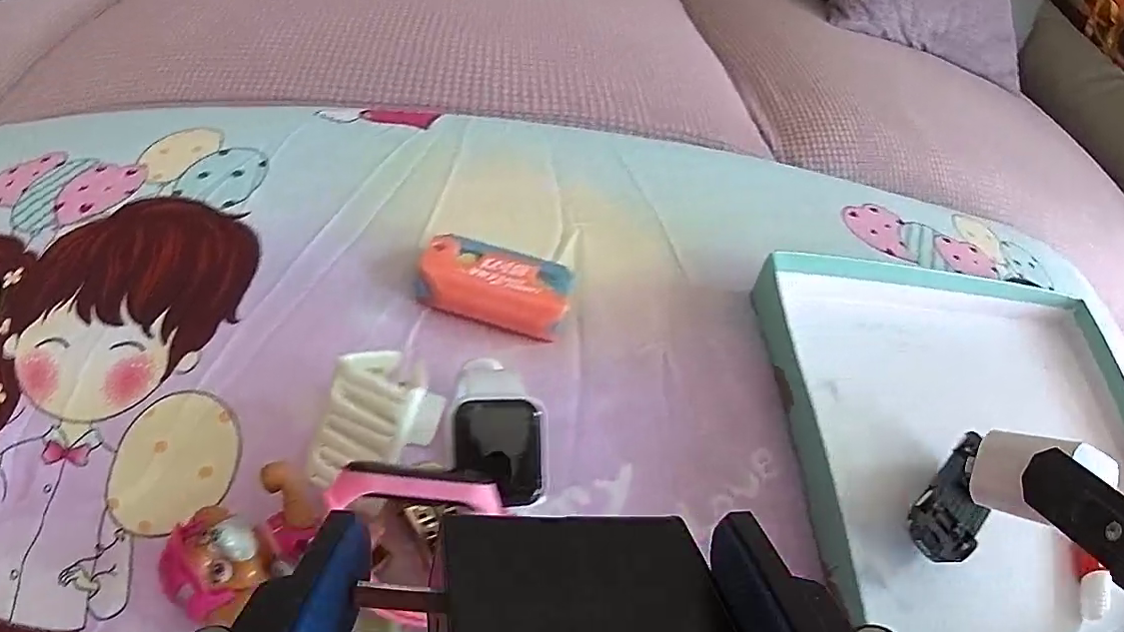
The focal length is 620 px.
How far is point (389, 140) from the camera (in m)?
0.350
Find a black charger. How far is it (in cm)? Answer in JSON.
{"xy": [579, 626], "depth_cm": 9.3}
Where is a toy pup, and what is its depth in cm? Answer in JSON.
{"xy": [210, 566], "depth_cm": 16.8}
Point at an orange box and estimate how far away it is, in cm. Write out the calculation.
Location: (495, 287)
Edges: (417, 266), (568, 307)
Span in the image = sqrt((568 - 417)**2 + (307 - 266)**2) = 156 px
Actual span ~ 6.9 cm
Depth = focal length * actual span / span in the image = 620 * 6.9 / 156 = 27.4 cm
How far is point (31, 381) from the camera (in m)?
0.217
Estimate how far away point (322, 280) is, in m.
0.276
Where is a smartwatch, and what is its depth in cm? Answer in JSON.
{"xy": [500, 436], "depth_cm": 20.0}
